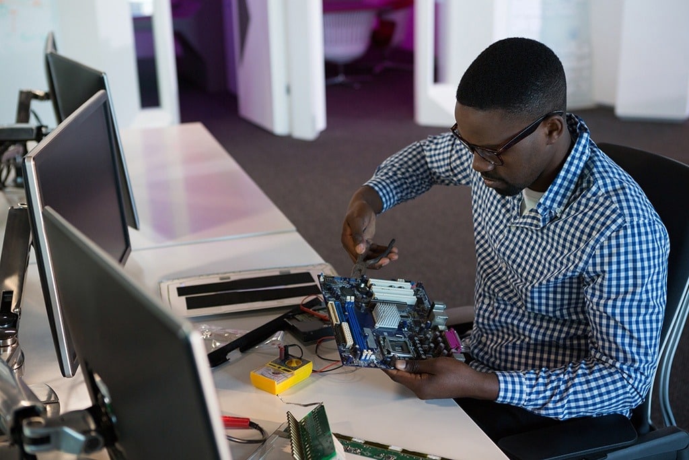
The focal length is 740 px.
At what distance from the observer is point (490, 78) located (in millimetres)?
1317

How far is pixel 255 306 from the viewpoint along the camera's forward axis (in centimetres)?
163

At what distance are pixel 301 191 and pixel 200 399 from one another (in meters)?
4.08

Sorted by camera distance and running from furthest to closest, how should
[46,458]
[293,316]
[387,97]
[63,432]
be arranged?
[387,97] > [293,316] > [46,458] > [63,432]

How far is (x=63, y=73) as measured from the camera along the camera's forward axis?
2154mm

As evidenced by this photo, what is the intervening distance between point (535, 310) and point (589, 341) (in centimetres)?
12

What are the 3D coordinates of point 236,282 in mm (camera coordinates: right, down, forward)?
(-256, 124, 1746)

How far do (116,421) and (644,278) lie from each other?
0.87 m

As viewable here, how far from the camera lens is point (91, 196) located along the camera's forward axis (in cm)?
149

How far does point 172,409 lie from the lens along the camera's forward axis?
2.27ft

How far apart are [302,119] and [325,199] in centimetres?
147

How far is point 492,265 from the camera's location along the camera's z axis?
165 centimetres

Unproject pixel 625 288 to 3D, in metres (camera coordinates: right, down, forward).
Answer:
(0.47, 0.10, 1.24)

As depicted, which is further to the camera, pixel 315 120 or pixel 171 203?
pixel 315 120

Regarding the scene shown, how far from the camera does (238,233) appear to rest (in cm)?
211

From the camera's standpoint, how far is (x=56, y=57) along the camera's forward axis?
2.19 meters

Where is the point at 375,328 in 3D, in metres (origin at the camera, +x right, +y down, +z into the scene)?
(0.06, 0.18, 1.35)

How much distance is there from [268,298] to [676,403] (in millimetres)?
1583

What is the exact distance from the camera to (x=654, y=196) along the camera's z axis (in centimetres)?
145

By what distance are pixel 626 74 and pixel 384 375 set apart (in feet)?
17.9

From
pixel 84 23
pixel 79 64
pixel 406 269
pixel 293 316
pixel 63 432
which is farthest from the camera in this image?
pixel 84 23

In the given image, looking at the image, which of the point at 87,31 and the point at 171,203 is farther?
the point at 87,31

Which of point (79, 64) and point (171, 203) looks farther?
point (171, 203)
